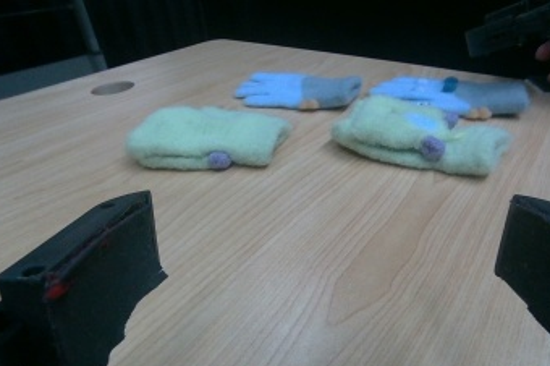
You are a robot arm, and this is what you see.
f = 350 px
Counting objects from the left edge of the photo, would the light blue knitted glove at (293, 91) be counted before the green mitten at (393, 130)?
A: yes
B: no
A: yes
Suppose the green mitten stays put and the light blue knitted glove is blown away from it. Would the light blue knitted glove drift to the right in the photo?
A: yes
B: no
B: no
